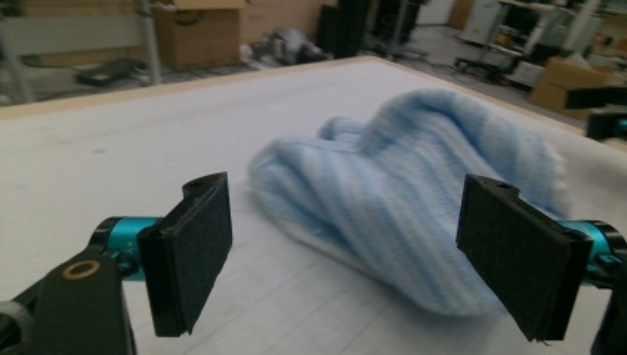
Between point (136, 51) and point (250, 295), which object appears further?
point (136, 51)

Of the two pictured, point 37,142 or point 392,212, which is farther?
point 37,142

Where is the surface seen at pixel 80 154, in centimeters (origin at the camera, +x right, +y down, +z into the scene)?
(-19.0, -1.9, 25.9)

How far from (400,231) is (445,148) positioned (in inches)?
2.39

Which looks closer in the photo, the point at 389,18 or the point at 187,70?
the point at 187,70

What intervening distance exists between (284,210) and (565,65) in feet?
9.940

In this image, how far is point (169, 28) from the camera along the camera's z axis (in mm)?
2132

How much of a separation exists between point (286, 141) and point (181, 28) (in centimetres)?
232.5

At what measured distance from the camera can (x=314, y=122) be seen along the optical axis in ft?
1.203

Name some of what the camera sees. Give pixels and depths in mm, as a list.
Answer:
- towel [413,200]: 177 mm

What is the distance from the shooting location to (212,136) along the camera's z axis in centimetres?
31.0

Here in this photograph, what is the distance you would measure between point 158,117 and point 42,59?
232.2 cm

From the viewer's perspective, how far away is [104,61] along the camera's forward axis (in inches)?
82.57

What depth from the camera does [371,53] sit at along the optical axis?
3.210m

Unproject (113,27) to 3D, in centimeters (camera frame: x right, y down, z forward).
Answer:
(-105.3, -78.9, 167.1)

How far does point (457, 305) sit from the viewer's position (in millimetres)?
160

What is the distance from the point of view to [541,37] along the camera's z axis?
3012mm

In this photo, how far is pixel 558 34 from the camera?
2899 millimetres
